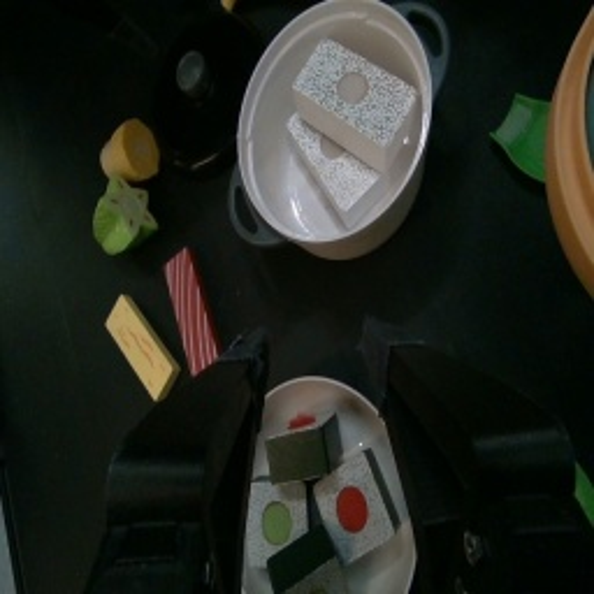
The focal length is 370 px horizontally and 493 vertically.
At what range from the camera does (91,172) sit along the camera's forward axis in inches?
17.51

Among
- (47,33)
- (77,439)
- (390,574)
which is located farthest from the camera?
(47,33)

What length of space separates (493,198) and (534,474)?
0.860ft

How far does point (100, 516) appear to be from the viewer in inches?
14.17

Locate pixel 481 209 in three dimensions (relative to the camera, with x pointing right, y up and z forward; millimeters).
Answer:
(141, 49, 281)

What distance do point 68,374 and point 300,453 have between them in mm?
306

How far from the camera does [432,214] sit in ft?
0.957

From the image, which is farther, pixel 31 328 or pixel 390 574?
pixel 31 328

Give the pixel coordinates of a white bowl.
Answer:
(370,423)

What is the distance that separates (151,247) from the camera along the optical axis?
38.8cm

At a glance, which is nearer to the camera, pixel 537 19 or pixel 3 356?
pixel 537 19

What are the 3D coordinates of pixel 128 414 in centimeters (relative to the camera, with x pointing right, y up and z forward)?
(-17.3, -9.1, 36.8)

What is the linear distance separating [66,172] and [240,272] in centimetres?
29.0

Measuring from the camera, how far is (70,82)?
1.606 feet

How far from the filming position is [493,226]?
0.276m

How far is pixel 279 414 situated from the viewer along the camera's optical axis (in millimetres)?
281

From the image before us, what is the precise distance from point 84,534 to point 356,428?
0.956 feet

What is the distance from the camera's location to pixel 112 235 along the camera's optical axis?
14.44 inches

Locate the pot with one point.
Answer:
(344,128)
